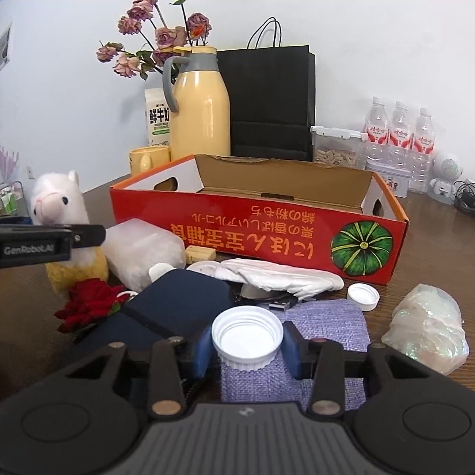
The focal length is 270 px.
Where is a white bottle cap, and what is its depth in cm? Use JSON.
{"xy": [247, 335], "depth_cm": 14.2}
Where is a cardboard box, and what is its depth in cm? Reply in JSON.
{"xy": [337, 220], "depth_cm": 23.1}
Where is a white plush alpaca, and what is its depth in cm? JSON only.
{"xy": [57, 201], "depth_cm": 16.4}
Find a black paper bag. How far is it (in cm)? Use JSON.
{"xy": [270, 84], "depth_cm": 53.6}
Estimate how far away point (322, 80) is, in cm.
57.1
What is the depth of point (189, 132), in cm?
51.6
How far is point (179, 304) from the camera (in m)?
0.19
